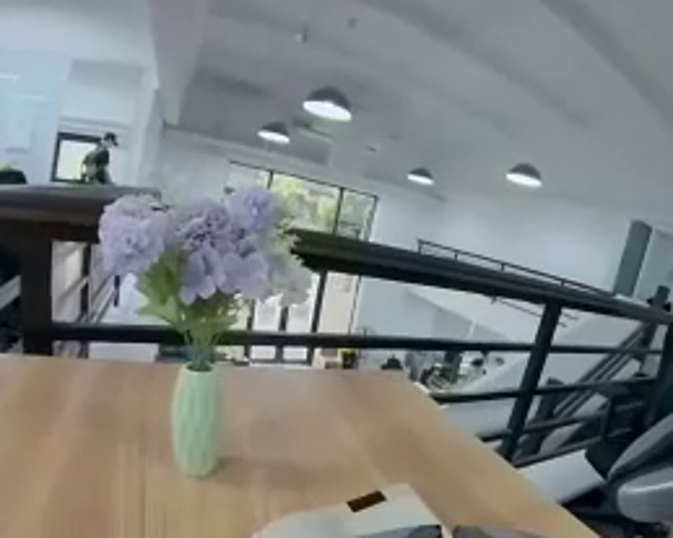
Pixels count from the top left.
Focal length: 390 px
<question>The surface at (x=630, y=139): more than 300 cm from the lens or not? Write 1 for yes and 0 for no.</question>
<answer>1</answer>
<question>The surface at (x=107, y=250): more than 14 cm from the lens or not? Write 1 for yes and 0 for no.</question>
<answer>1</answer>
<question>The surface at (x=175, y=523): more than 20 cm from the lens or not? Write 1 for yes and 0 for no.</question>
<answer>1</answer>
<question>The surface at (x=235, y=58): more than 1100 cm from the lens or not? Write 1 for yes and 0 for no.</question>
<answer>0</answer>
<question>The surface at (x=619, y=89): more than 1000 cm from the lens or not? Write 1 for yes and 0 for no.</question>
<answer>0</answer>
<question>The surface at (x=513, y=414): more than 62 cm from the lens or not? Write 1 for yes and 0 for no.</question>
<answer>1</answer>
